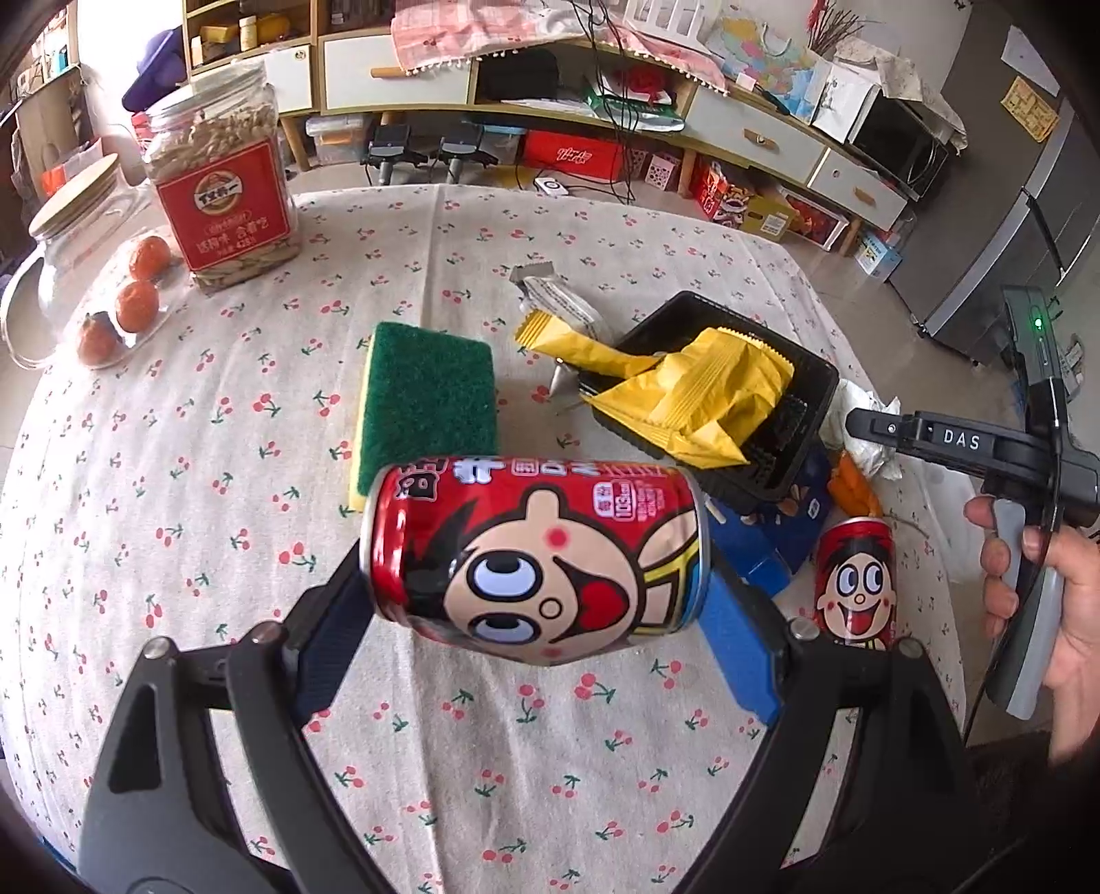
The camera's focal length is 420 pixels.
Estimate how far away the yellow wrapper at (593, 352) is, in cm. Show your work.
Real size: about 6.2 cm
Edge pixels: (522, 323), (640, 372)
Apparent size = sqrt((640 - 522)^2 + (372 - 323)^2) = 128 px
Distance from the camera = focal length * real size / apparent size = 420 * 6.2 / 128 = 20.3 cm
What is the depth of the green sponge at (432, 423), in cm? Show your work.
Real size: about 5.9 cm
Edge pixels: (359, 415), (496, 430)
Apparent size = sqrt((496 - 359)^2 + (430 - 415)^2) = 138 px
Distance from the camera = focal length * real size / apparent size = 420 * 5.9 / 138 = 18.0 cm
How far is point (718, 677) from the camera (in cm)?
16.7
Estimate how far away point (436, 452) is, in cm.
16.6
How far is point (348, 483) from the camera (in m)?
0.184
